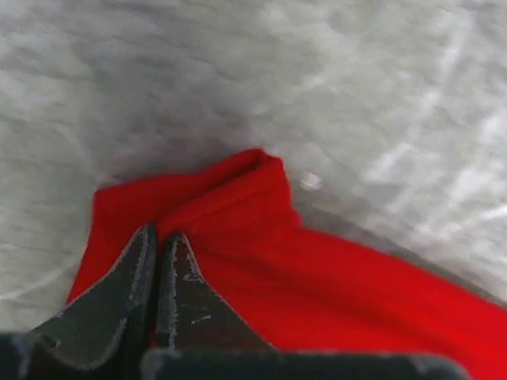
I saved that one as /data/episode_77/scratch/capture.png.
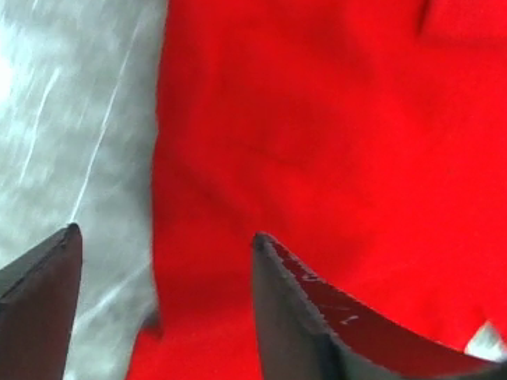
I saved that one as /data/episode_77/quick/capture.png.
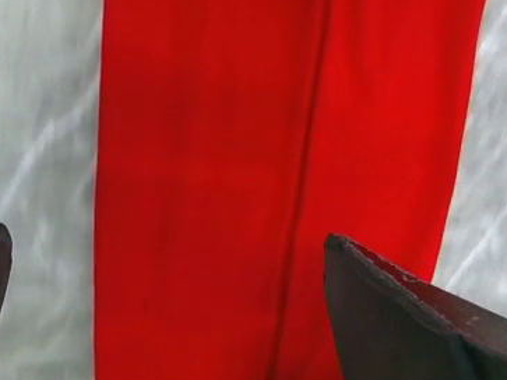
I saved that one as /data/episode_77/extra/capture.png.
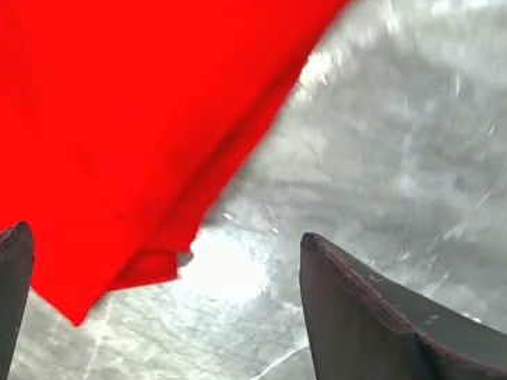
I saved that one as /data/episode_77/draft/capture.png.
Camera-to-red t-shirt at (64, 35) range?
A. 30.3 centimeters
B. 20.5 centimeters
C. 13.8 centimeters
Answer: B.
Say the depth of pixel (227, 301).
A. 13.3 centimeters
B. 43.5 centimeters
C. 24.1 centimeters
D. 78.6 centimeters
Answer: C.
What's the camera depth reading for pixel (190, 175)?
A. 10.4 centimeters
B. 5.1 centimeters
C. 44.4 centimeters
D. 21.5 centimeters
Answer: D.
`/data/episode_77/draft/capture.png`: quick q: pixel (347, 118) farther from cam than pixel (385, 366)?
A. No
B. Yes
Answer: B.
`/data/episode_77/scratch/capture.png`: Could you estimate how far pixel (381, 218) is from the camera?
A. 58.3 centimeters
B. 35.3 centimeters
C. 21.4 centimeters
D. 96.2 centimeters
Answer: C.
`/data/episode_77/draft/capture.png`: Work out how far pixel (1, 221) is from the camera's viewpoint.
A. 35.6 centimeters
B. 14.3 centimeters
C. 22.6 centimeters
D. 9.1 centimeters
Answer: C.
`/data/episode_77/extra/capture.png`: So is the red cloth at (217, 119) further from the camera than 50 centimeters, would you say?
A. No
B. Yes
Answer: A.
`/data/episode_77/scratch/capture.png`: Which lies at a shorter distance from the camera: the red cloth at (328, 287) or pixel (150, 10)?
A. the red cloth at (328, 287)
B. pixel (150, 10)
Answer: B.
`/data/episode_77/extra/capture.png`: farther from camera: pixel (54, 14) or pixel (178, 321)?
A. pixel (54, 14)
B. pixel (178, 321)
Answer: B.
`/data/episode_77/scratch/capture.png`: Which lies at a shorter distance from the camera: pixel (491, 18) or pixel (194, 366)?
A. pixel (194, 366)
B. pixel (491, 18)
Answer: A.
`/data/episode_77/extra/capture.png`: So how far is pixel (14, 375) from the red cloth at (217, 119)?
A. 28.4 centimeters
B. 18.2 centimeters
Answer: B.
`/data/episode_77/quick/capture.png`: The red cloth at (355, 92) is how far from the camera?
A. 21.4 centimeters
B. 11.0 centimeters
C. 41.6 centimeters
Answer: A.
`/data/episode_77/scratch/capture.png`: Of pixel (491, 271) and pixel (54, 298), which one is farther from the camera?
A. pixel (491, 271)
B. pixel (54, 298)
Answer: A.
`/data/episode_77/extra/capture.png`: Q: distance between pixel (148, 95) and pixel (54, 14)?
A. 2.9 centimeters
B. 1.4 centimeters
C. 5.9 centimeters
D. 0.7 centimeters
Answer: C.
